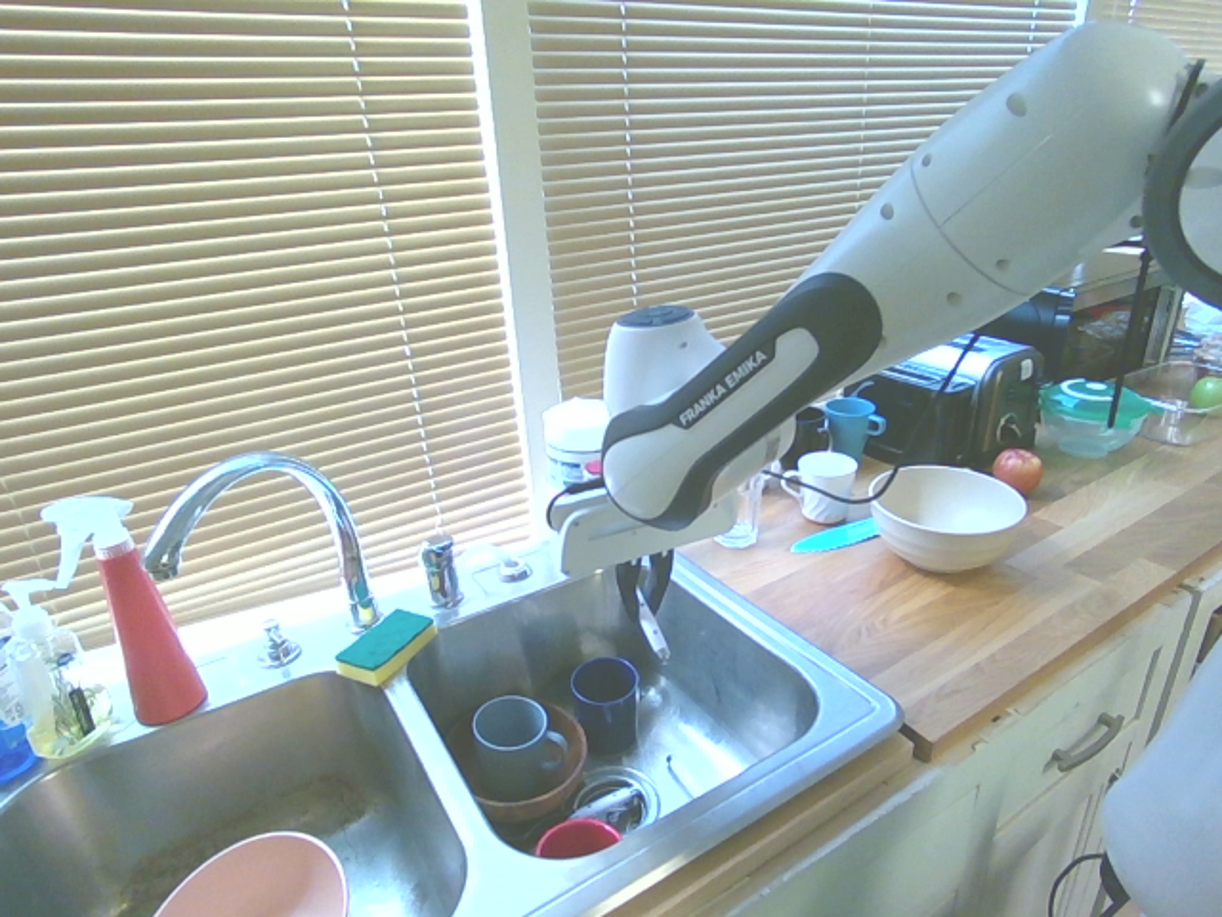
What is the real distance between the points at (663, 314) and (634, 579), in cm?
29.2
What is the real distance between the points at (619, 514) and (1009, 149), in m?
0.445
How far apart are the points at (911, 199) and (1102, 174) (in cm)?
8.8
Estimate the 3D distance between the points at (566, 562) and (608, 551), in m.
0.044
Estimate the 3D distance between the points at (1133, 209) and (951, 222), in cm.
8.3
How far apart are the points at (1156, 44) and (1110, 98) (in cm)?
2.9
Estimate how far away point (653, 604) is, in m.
0.809
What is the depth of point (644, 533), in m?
0.741
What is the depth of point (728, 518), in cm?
77.8
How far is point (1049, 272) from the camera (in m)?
0.408
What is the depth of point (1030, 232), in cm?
38.7
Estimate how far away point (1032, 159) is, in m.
0.370
